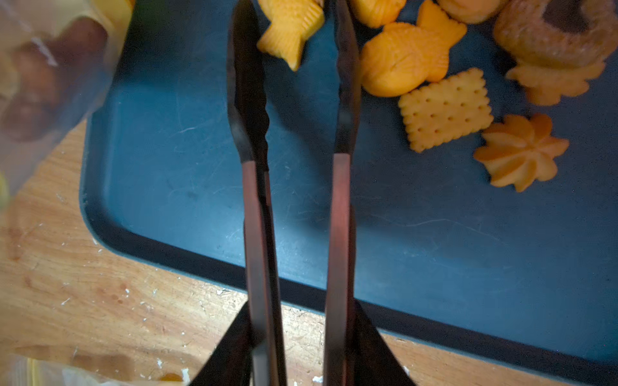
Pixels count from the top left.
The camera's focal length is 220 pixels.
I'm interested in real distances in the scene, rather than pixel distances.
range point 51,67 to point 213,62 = 3 inches
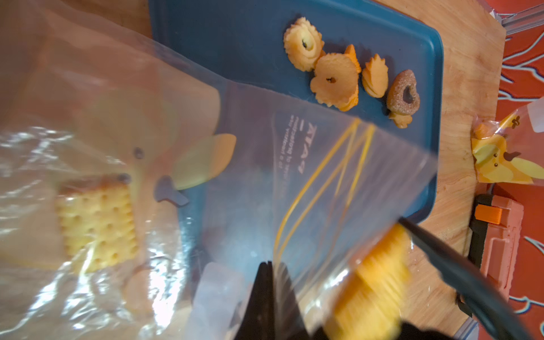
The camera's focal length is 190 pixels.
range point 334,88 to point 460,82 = 15 inches
